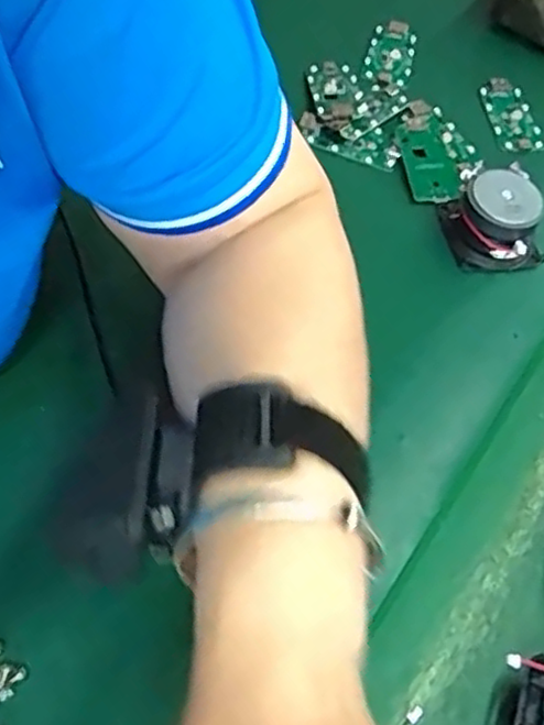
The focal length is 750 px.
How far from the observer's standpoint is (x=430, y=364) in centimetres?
37.7

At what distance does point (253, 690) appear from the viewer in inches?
7.26

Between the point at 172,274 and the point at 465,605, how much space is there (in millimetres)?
194

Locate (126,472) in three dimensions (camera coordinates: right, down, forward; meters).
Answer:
(-0.064, 0.049, 0.336)

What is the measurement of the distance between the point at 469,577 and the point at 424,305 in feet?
0.46

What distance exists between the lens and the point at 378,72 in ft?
1.64

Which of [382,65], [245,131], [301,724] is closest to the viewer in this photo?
[301,724]

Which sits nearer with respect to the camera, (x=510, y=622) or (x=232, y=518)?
(x=232, y=518)

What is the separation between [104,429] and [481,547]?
0.18 meters

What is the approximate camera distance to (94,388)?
350 millimetres

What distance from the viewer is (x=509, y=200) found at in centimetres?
40.7

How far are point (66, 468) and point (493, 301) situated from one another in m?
0.24

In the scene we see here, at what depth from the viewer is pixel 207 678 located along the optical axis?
0.19m

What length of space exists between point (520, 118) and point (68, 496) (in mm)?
372

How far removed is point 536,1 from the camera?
1.677ft

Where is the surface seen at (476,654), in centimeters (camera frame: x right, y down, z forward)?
(8.8, 12.6, 32.3)

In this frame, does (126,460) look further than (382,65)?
No

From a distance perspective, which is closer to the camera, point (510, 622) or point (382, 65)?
point (510, 622)

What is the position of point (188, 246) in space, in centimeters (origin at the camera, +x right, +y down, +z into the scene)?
(-3.5, -4.8, 31.6)

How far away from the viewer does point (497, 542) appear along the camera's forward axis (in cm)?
34.9

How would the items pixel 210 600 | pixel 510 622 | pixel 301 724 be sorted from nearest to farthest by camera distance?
pixel 301 724
pixel 210 600
pixel 510 622

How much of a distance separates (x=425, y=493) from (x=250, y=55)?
0.674 ft

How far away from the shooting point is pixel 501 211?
0.40 metres
